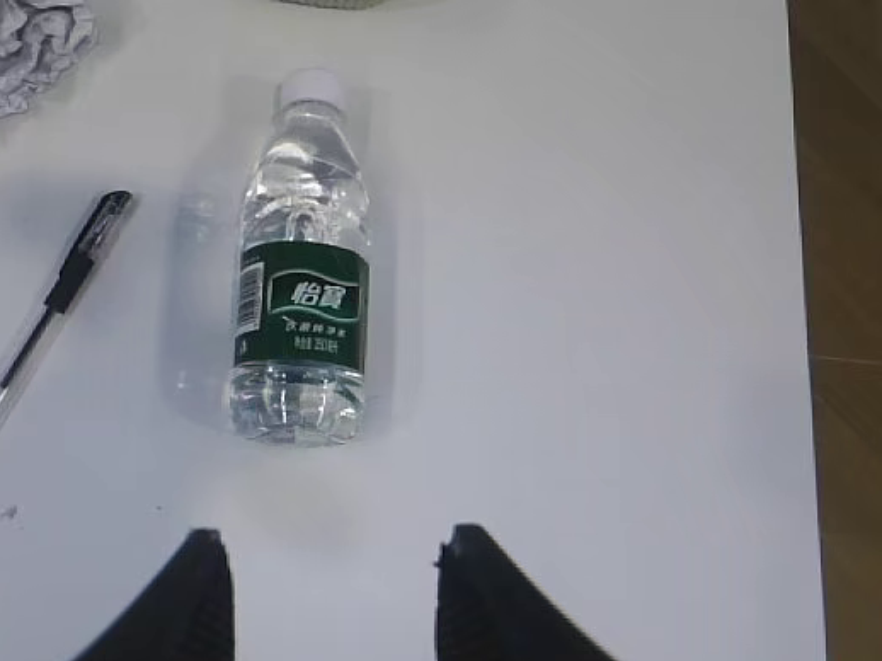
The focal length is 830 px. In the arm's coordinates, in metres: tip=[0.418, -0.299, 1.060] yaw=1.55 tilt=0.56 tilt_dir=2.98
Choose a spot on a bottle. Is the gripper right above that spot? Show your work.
Bottle: at (300, 316)
Going straight down, the gripper lands at: (273, 507)
Error right in the image ≈ 0.010 m
Error up in the image ≈ 0.081 m
Image right, in the arm's axes = (cos(yaw), sin(yaw)) = (cos(1.55), sin(1.55)) = (0.021, 1.000)
Image up, in the arm's axes = (-sin(yaw), cos(yaw)) = (-1.000, 0.021)
Move = error right · image right + error up · image up = 0.010 · (0.021, 1.000) + 0.081 · (-1.000, 0.021) = (-0.081, 0.012) m
Target = tip + move = (0.418, -0.299) + (-0.081, 0.012) = (0.337, -0.287) m
Length of the move = √((-0.081)² + 0.012²) = 0.082 m
Lined up (within 0.02 m)? 0.082 ≥ 0.02, so no
